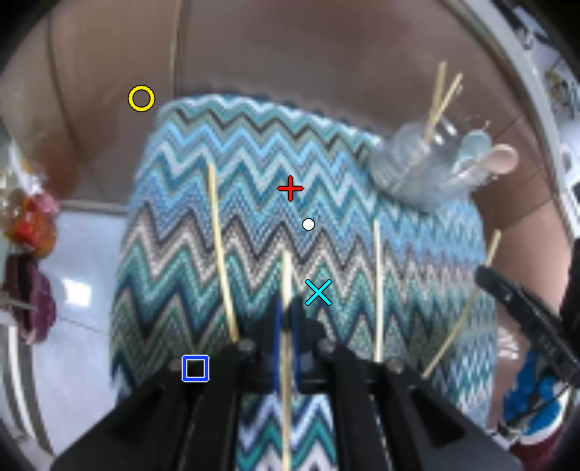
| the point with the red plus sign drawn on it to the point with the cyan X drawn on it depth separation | 31 mm |
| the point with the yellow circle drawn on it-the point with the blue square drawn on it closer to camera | the point with the blue square drawn on it |
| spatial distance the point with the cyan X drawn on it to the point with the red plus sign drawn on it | 107 mm |
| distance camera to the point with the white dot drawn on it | 215 mm |
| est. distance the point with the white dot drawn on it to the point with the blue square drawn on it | 171 mm |
